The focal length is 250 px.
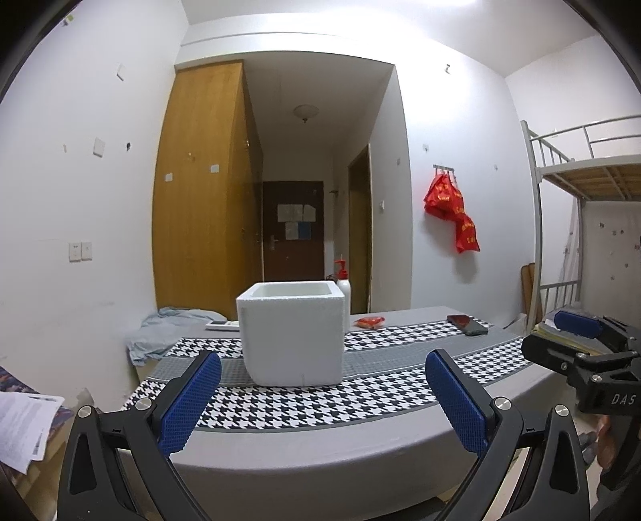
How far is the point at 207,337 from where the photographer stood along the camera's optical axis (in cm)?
62.1

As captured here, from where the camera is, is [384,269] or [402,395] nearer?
[402,395]

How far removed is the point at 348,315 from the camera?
2.166ft

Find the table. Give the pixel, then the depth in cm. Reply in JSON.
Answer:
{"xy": [321, 445], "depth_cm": 26.1}

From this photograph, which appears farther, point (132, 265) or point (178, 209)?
point (178, 209)

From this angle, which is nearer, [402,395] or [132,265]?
[402,395]

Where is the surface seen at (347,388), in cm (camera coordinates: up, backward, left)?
(-19.0, -40.0, -4.4)

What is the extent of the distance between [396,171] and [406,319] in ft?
4.797

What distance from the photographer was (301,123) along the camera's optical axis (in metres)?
2.813

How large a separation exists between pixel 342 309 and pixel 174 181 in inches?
65.68

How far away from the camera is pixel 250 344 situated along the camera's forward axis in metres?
0.385

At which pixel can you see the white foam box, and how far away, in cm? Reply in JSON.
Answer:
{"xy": [291, 333], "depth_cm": 38.7}

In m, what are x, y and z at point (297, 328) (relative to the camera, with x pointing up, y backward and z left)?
(-0.079, -0.387, 0.040)

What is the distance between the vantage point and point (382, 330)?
67.9cm

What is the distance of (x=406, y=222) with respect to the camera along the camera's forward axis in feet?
5.618

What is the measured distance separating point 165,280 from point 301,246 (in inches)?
111.43

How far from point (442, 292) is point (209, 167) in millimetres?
1927

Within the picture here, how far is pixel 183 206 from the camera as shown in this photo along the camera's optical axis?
57.64 inches

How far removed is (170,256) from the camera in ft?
4.912
